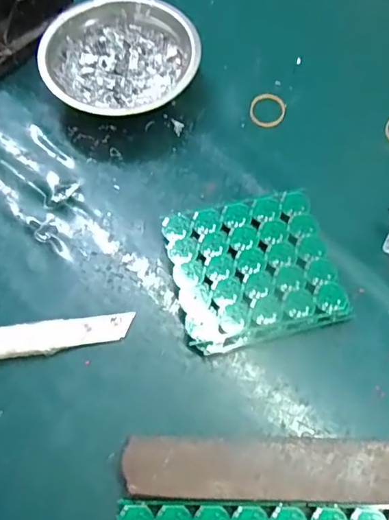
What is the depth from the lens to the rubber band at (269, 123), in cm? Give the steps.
Edge pixels: (248, 110), (285, 110)
Real span across the line of sight ≈ 3.1 cm
Apparent span = 285 − 248 = 37 px
Focal length ≈ 510 px
Distance = focal length × real span ÷ apparent span = 510 × 3.1 ÷ 37 = 42.7 cm
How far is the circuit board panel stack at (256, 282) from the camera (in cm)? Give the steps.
Edge pixels: (178, 301), (333, 264)
Real span across the line of sight ≈ 11.2 cm
Apparent span = √((333 − 178)² + (301 − 264)²) = 159 px
Distance = focal length × real span ÷ apparent span = 510 × 11.2 ÷ 159 = 35.9 cm
